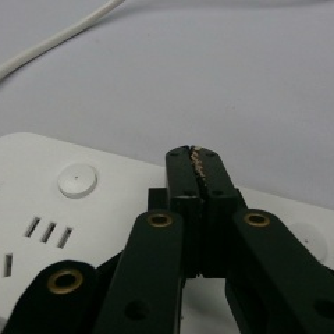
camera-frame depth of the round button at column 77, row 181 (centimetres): 11.5
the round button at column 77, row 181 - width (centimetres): 1.5
